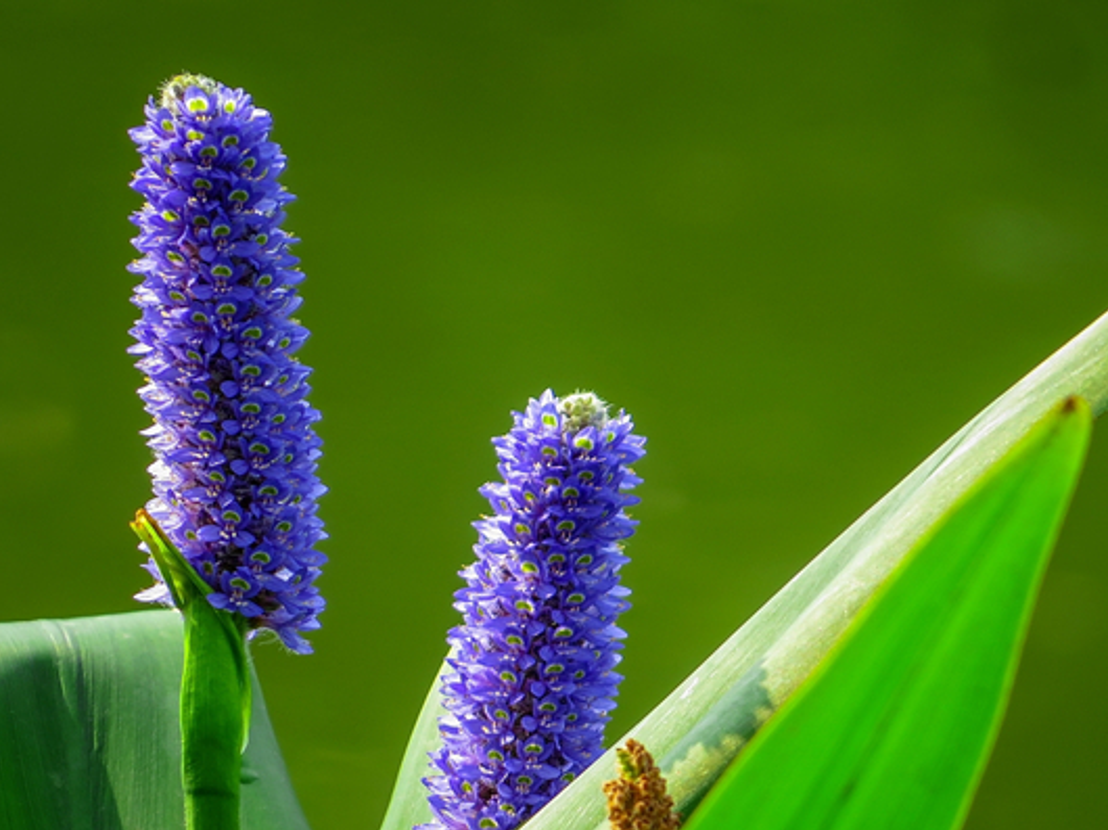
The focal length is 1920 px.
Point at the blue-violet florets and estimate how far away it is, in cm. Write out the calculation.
Pixel: (226, 356)
Edges: (193, 76), (260, 628)
Size in the image = √((260 − 193)² + (628 − 76)²) = 556 px
Real size ≈ 10.8 cm
Distance from the camera = focal length × real size / size in the image = 1920 × 10.8 / 556 = 37.3 cm
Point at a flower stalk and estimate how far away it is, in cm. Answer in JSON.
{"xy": [538, 621], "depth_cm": 36.1}
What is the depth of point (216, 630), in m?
0.381
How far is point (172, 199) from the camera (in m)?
0.366
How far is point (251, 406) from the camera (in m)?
0.373
